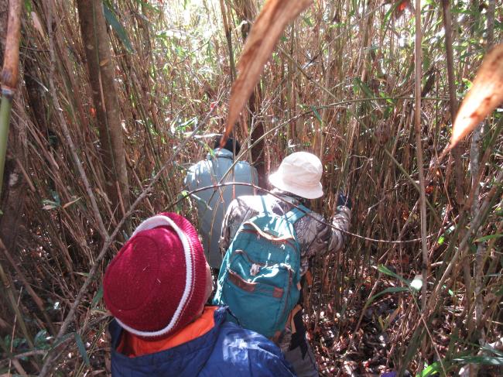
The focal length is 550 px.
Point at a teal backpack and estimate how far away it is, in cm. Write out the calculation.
Position in the image: (261, 272)
Edge pixels: (251, 329), (272, 213)
Size in pixels = √((272 - 251)² + (329 - 213)²) = 118 px
Real size ≈ 40.3 cm
Depth = focal length · real size / size in pixels = 550 · 40.3 / 118 = 187.8 cm
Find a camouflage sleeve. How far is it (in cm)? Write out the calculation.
Position in the image: (322, 234)
Edge pixels: (301, 250), (350, 211)
Size in pixels = √((350 - 301)² + (250 - 211)²) = 63 px
Real size ≈ 23.8 cm
Depth = focal length · real size / size in pixels = 550 · 23.8 / 63 = 207.8 cm
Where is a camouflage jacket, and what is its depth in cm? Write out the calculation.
Position in the image: (303, 227)
Edge pixels: (226, 212), (343, 234)
Size in pixels = √((343 - 226)² + (234 - 212)²) = 119 px
Real size ≈ 45.9 cm
Depth = focal length · real size / size in pixels = 550 · 45.9 / 119 = 212.1 cm
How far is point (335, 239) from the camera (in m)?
2.14
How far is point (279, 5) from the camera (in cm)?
84.3
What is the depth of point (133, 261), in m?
1.41
